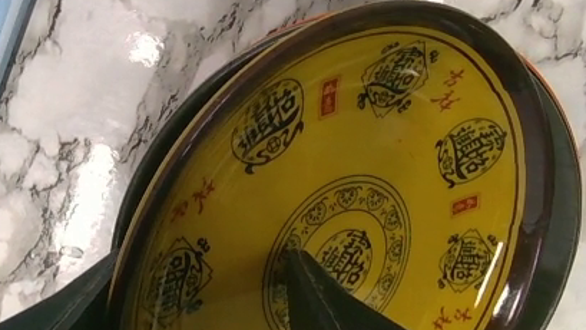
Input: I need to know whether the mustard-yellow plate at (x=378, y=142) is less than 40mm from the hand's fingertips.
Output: No
